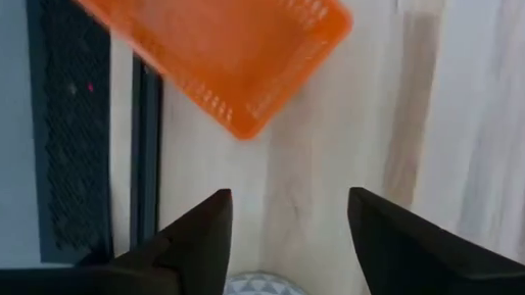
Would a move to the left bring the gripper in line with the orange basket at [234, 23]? yep
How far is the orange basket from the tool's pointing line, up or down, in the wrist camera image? up 2.3 inches
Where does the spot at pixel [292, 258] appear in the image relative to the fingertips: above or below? below
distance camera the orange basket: 10.6 inches
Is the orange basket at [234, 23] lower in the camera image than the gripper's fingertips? nope
